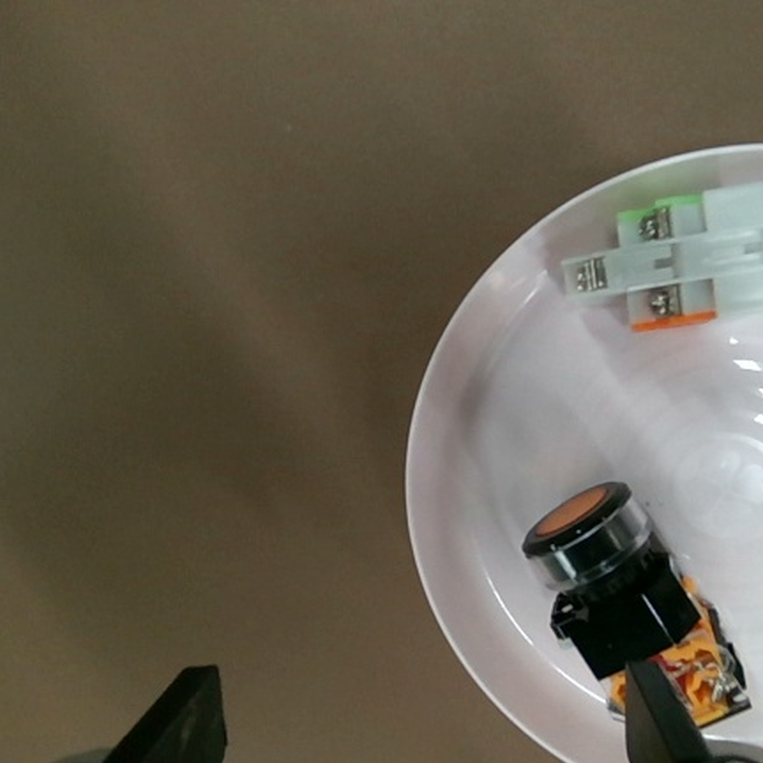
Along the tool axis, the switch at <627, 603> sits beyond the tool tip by 19mm.
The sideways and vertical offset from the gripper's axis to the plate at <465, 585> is 10mm to the right and 5mm up.
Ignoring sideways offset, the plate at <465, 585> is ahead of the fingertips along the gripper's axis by 50mm.
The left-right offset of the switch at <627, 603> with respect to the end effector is 53mm to the right.
